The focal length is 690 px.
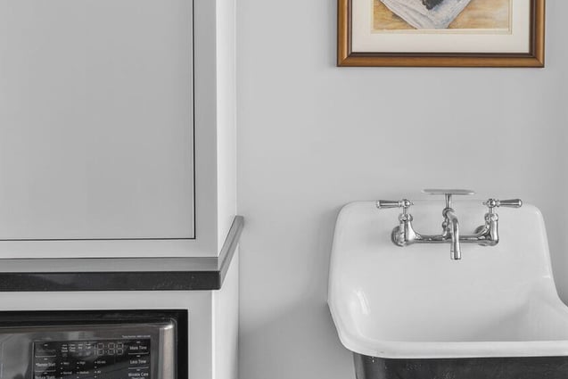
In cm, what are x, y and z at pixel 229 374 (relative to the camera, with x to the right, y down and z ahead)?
(-12, 40, 152)

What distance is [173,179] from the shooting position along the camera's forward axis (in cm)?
123

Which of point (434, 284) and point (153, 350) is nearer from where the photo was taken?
point (153, 350)

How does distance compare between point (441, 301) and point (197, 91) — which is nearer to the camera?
point (197, 91)

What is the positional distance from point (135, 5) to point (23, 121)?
28 centimetres

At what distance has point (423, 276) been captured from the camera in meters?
1.71

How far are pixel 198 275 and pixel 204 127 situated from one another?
0.86ft

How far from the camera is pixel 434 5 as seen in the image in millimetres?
1668

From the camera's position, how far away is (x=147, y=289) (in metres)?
1.13

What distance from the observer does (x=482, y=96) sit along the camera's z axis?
170cm

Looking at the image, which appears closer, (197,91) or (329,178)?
(197,91)

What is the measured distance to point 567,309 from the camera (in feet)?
5.21

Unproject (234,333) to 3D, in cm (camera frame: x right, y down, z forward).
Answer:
(-12, 33, 164)

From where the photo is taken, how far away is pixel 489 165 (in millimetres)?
1724

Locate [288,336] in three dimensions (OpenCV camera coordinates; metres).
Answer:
(0.01, 0.37, 1.77)

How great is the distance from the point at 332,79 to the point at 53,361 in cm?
94

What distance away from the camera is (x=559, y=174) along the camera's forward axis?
5.68 ft

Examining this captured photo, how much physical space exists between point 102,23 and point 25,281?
45 cm

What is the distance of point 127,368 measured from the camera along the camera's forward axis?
1.10 m

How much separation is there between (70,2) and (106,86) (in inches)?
6.3

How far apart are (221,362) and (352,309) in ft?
1.46
